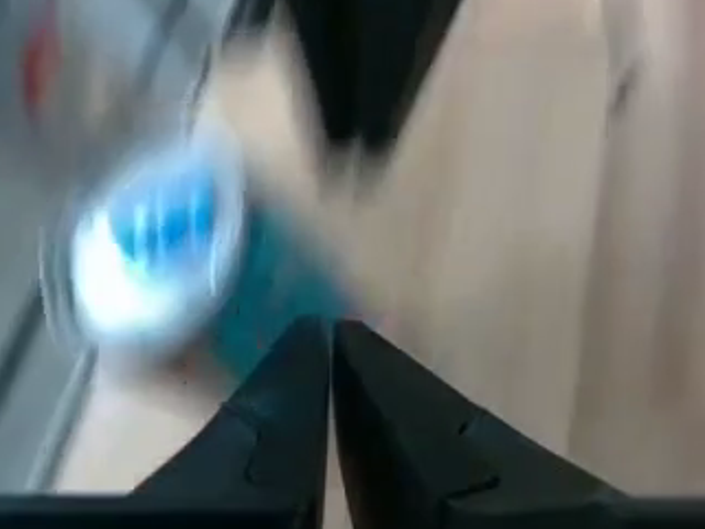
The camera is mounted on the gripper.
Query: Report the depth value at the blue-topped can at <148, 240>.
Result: 14.0 centimetres.
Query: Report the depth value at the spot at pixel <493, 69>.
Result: 29.2 centimetres.
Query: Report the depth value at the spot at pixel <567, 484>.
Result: 6.3 centimetres.
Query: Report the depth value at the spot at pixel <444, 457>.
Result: 6.7 centimetres.
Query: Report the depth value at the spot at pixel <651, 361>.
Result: 26.9 centimetres.
